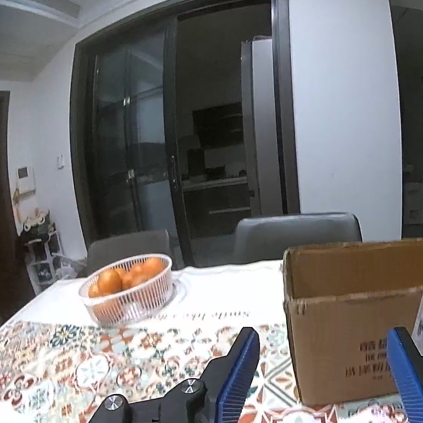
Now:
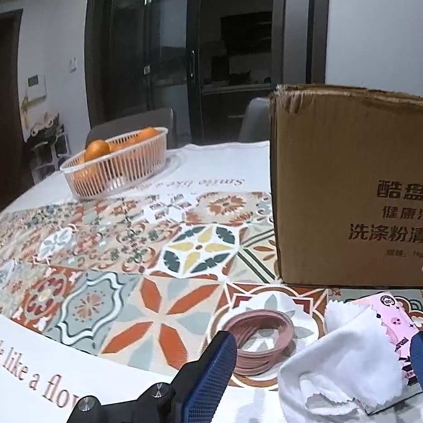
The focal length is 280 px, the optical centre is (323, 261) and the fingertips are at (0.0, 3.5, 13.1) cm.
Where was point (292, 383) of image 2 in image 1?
out of view
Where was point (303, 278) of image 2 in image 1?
[317, 401]
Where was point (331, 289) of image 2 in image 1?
[337, 404]
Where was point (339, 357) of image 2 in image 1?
out of view
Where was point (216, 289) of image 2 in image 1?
[257, 415]
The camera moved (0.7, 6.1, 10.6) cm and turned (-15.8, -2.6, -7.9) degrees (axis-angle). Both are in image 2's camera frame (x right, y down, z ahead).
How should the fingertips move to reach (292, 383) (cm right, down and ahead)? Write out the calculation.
In image 1: out of view, so can't triangulate
Depth by eye ≈ 14.3 cm
Right of the camera ≈ -1.7 cm
Down from the camera ≈ 6.7 cm
From the fingertips = (right, down, depth) − fingertips = (-1.7, 6.7, 14.3) − (0.0, 3.5, 13.1) = (-1.7, 3.2, 1.2) cm
Between the fingers? no
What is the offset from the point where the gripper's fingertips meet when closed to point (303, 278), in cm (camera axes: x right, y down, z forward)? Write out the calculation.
In image 1: (317, 401)
Lens distortion: too large to triangulate
Depth by eye ≈ 22.3 cm
Right of the camera = (x − centre x) × depth / focal length = (303 − 323) × 22.3 / 280 = -1.6 cm
Down from the camera = (y − centre y) × depth / focal length = (278 − 261) × 22.3 / 280 = 1.4 cm
From the fingertips = (right, down, depth) − fingertips = (-1.6, 1.4, 22.3) − (0.0, 3.5, 13.1) = (-1.6, -2.1, 9.2) cm
Between the fingers? no
